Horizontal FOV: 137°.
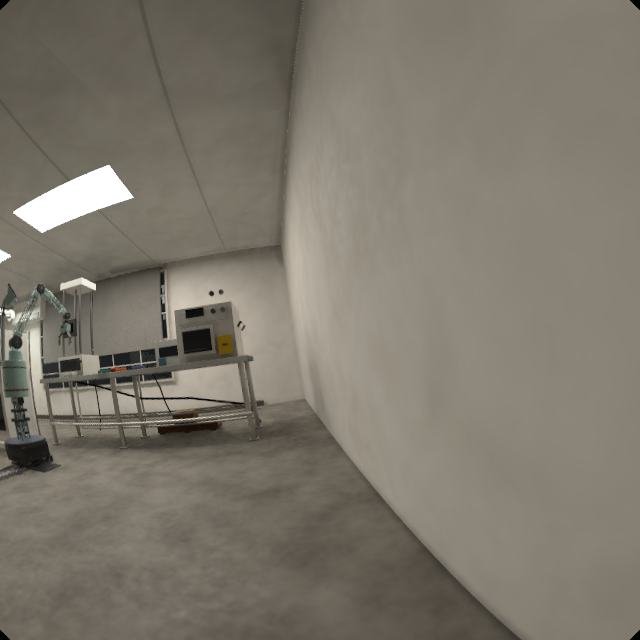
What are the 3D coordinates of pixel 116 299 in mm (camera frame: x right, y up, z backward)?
(-4125, 416, -4344)

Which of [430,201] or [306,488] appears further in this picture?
[306,488]

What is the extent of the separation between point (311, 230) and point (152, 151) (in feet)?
6.641

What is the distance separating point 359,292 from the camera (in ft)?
3.456

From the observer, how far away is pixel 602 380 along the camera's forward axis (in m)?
0.186

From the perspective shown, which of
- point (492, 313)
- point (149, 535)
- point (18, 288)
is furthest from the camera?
point (18, 288)

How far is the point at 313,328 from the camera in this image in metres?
2.419

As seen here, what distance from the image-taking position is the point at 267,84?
164.7 cm

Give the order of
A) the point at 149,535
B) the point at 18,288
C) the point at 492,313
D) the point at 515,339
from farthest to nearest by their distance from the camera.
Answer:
the point at 18,288, the point at 149,535, the point at 492,313, the point at 515,339

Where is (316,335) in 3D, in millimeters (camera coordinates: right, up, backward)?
(-30, -133, -2305)

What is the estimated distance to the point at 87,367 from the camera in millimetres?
2396

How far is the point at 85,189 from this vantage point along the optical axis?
2061mm

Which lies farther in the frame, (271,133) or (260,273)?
(260,273)

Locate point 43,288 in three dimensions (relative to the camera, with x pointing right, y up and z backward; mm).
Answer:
(-2923, 333, -1739)

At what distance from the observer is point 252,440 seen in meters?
2.368

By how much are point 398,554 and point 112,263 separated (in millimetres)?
5788

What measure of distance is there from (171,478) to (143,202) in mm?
3238

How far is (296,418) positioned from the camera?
3.182 meters

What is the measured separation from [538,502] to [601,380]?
0.238 metres

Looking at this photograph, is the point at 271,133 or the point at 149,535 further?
the point at 271,133

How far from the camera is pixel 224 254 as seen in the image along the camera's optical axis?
16.201 ft

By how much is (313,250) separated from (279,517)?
1.670m

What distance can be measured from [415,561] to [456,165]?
1076 millimetres
